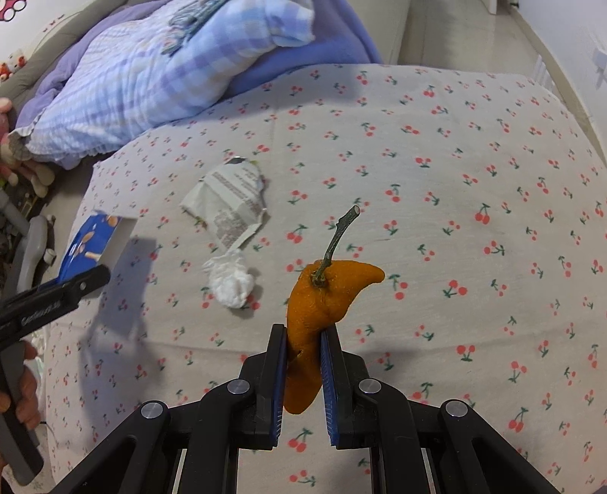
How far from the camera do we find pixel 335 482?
0.135 metres

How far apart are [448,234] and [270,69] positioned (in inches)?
11.03

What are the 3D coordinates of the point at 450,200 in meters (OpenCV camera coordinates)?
(0.117, -0.043, 0.188)

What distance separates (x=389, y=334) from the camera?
167 mm

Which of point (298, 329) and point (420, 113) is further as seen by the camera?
point (420, 113)

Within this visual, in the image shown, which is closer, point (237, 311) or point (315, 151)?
point (237, 311)

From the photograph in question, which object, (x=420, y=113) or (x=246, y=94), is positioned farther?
(x=246, y=94)

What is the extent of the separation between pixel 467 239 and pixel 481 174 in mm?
67

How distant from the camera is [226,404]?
0.063 meters

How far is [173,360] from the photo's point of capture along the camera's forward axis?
204 millimetres

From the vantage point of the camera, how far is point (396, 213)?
198 millimetres

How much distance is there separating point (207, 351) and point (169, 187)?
197 mm

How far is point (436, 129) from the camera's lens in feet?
0.703

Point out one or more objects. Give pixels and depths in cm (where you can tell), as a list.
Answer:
- torn white wrapper (231, 205): 22.3 cm
- stem (329, 254)
- crumpled white tissue (231, 281): 19.3 cm

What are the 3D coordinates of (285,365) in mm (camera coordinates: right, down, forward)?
(-7, 40, 92)

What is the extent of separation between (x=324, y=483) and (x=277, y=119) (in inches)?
13.37

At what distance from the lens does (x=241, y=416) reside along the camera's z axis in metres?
0.064

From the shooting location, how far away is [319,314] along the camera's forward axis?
98 millimetres
